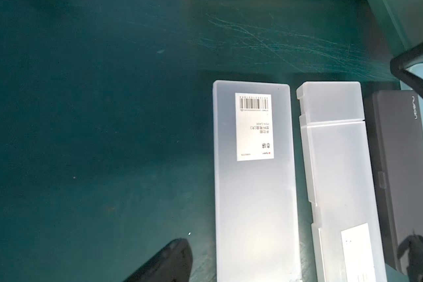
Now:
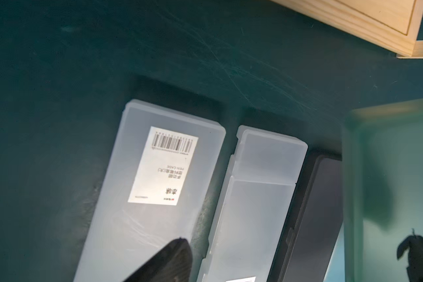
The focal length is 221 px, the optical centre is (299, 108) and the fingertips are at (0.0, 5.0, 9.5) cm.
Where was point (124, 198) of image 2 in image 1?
[233, 157]
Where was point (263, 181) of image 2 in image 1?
[335, 123]
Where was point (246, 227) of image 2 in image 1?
[338, 172]
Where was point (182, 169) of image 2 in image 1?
[268, 124]
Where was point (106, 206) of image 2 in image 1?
[222, 168]
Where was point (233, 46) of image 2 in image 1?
[269, 29]
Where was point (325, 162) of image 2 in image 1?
[382, 94]
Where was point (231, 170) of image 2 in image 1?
[304, 124]
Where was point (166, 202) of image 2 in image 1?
[266, 156]
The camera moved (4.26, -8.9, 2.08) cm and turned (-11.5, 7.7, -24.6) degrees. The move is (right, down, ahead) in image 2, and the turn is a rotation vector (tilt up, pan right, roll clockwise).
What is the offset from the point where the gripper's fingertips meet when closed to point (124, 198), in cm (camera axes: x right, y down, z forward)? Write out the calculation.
Match in image 1: (233, 157)
Lens distortion: small
Without the rotation = (233, 157) rotated by (11.5, -7.7, 24.6) degrees = (195, 75)
Shift in y = 75 - 198 = -123 px
Pixels from centre = 75 - 108 = -33 px
Depth = (focal length * move down - pixels from centre * move ahead) / shift = (221 * (-8.9) - (-33) * 2.08) / (-123) = (-1966.9 - (-68.64)) / (-123) = -1898.26 / (-123) = 15.4 cm
Right of the camera: about -12.3 cm
Down from the camera: about 5.8 cm
From the fingertips = (right, down, depth) - fingertips = (-12.3, 5.8, 15.4) - (0.0, 5.0, 9.5) = (-12.3, 0.8, 5.9) cm
Between the fingers? no
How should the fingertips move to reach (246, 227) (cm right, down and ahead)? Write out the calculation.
Match in image 1: (338, 172)
Lens distortion: small
Without the rotation = (338, 172) rotated by (11.5, -7.7, 24.6) degrees = (288, 131)
Shift in y = 131 - 227 = -96 px
Pixels from centre = 131 - 108 = 23 px
Depth = (focal length * move down - pixels from centre * move ahead) / shift = (221 * (-8.9) - 23 * 2.08) / (-96) = (-1966.9 - 47.84) / (-96) = -2014.74 / (-96) = 21.0 cm
Right of the camera: about -5.0 cm
Down from the camera: about 10.5 cm
From the fingertips = (right, down, depth) - fingertips = (-5.0, 10.5, 21.0) - (0.0, 5.0, 9.5) = (-5.0, 5.5, 11.5) cm
Between the fingers? no
